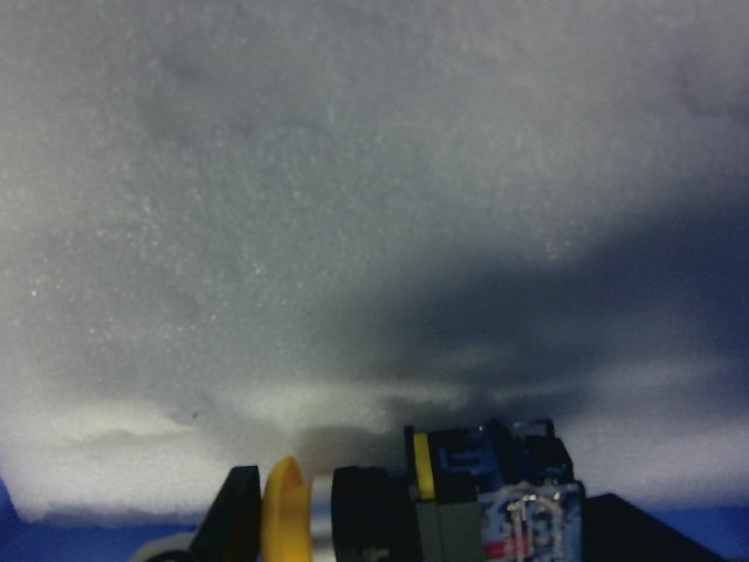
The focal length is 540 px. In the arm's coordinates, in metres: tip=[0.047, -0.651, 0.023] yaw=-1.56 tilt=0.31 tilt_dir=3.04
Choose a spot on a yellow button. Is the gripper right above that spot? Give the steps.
Yellow button: at (439, 514)
Where the gripper would land: (419, 477)
Error right in the picture ≈ 0.004 m
Error up in the picture ≈ 0.016 m, ignoring height (the point only appears below the landing spot because of the viewpoint)
Picture right, in the arm's axes = (cos(yaw), sin(yaw)) = (cos(-1.56), sin(-1.56)) = (0.011, -1.000)
Picture up, in the arm's axes = (-sin(yaw), cos(yaw)) = (1.000, 0.011)
Move = error right × picture right + error up × picture up = 0.004 × (0.011, -1.000) + 0.016 × (1.000, 0.011) = (0.016, -0.004) m
New position = tip + move = (0.047, -0.651) + (0.016, -0.004) = (0.063, -0.655) m
Length of the move = √(0.016² + (-0.004)²) = 0.016 m
Lined up (within 0.02 m)? 0.016 < 0.02, so yes
